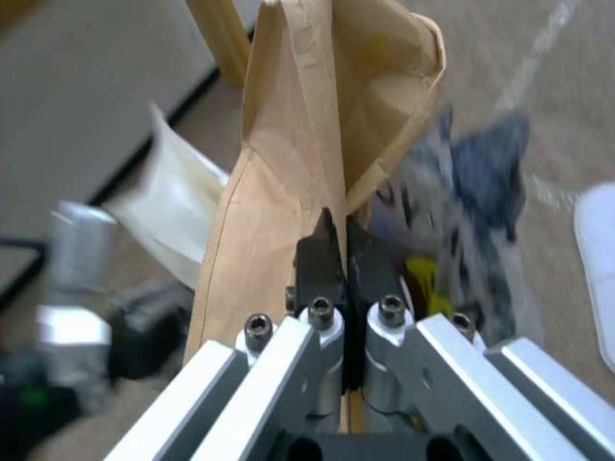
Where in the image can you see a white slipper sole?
[599, 256]

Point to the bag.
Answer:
(288,161)

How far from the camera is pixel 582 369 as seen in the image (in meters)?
0.455

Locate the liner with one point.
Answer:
(468, 186)
